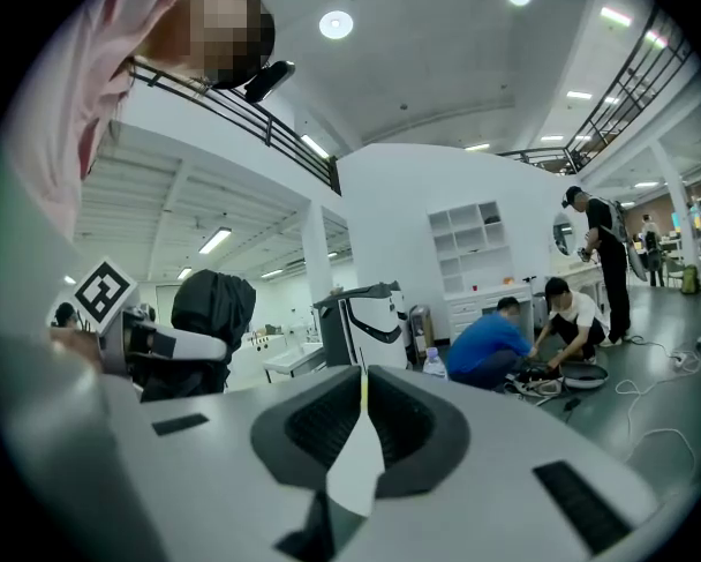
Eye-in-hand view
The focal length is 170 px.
(1) For this image, is point (330, 197) less than 14 ft away from the camera?
Solution: Yep.
(2) How far from the camera would you say point (474, 166) is? A rough figure will do.
Solution: About 6 ft.
(3) which one is more distant point (291, 134) or point (248, 144)
Solution: Point (291, 134).
(4) Compute the depth of point (360, 344) in camera coordinates. A rough figure will do.
Solution: About 5 ft.
